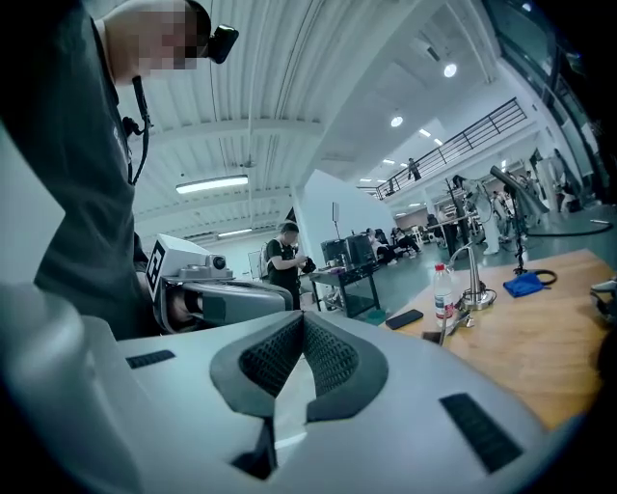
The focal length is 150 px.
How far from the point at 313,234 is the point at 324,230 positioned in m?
0.358

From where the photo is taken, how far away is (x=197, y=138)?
4.222 ft

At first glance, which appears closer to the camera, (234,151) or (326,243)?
(234,151)

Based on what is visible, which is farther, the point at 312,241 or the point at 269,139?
the point at 312,241

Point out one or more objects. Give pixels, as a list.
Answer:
- thin pen [443, 327]

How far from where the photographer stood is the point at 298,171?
2886 millimetres

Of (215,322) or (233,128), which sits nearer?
(215,322)

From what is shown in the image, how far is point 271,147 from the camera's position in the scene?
211.7 centimetres

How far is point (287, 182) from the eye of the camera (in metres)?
3.432

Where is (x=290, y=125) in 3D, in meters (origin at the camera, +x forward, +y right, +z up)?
(1.643, -0.244, 1.604)

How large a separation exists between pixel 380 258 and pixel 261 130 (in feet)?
14.627

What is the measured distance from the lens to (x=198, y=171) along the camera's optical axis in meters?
2.039

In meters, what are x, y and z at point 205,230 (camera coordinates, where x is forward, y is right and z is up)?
(4.492, -3.616, 0.506)

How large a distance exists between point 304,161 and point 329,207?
158.6cm

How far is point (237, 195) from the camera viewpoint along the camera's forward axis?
3.421 m

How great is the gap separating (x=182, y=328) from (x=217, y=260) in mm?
93

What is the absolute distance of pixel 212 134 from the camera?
1340 millimetres

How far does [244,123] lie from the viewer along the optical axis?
1.443 m
